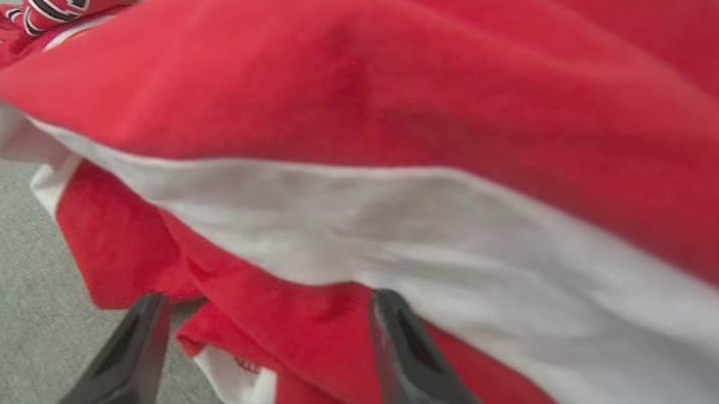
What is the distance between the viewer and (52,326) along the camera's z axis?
6.15 inches

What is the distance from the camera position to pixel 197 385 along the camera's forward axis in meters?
0.124

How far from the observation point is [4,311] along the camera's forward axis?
0.173 meters

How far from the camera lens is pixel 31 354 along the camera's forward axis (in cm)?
15.2

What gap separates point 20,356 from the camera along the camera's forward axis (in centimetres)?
15.4

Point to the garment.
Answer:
(449, 90)

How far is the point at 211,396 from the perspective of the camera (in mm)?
120

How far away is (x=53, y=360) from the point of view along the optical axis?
0.146 m
